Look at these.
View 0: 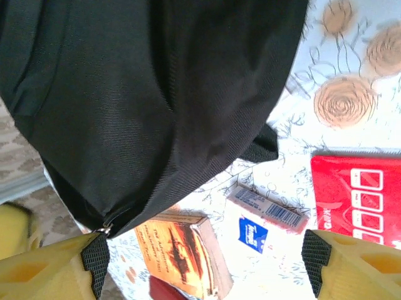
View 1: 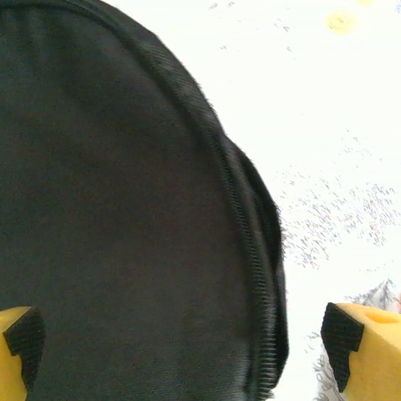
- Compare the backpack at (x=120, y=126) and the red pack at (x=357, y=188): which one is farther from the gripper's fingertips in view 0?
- the red pack
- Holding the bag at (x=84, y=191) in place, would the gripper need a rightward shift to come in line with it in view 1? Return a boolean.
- false
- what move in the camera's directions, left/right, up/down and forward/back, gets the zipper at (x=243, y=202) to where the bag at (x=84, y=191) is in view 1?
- left 72 millimeters, up 5 millimeters, forward 9 millimeters
